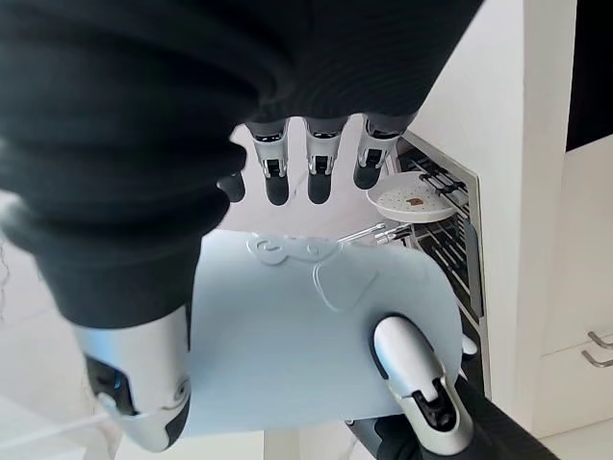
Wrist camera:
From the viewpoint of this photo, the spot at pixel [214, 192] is seven centimetres away.
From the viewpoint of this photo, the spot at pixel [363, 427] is sixteen centimetres away.
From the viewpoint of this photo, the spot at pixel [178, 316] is seven centimetres away.
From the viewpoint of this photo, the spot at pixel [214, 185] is seven centimetres away.
